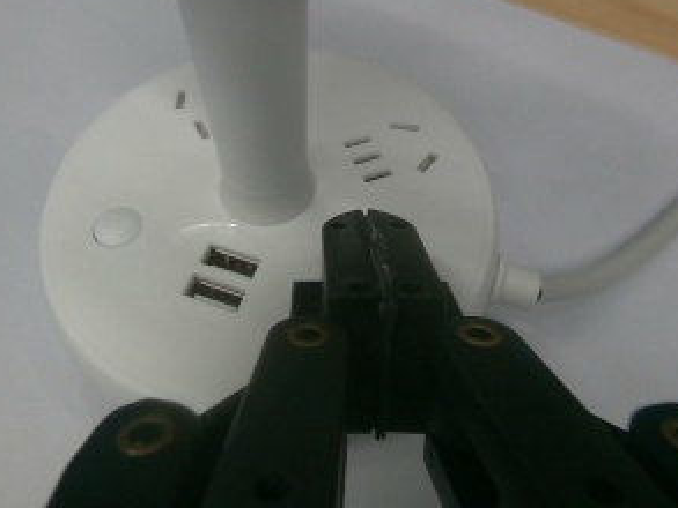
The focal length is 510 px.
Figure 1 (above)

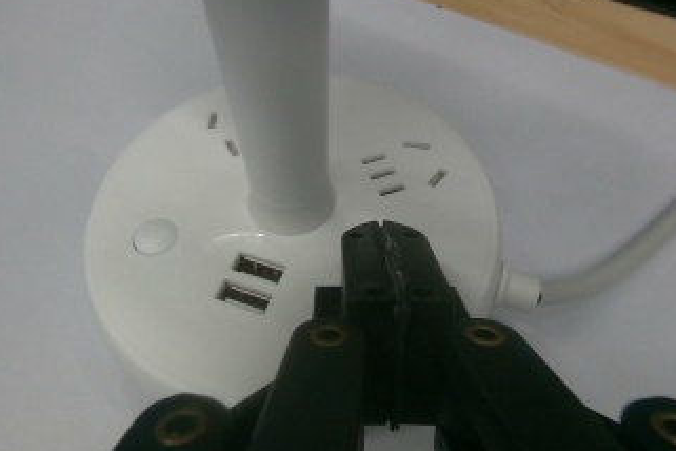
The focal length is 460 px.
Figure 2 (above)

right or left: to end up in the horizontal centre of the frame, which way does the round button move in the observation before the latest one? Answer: Right.
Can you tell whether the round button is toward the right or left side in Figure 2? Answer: Left.
